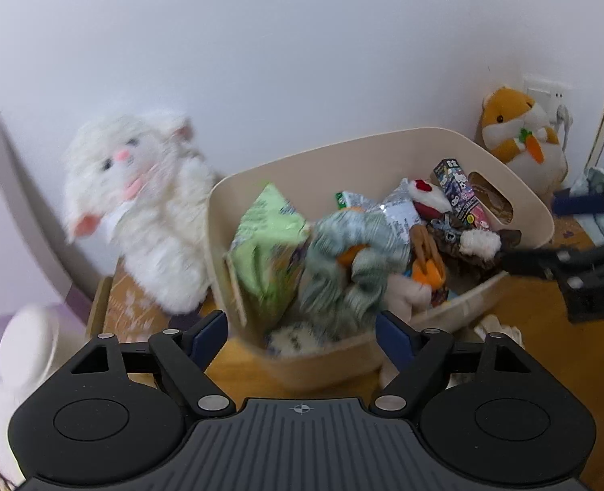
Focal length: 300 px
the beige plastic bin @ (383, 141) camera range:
302 mm
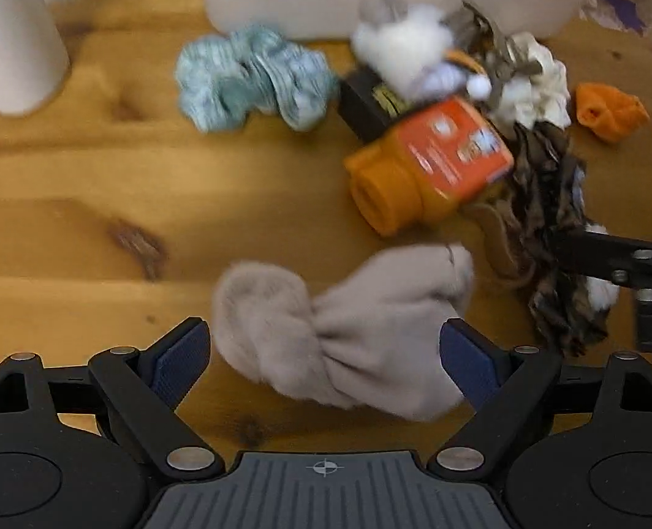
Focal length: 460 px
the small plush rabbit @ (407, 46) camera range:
209 mm
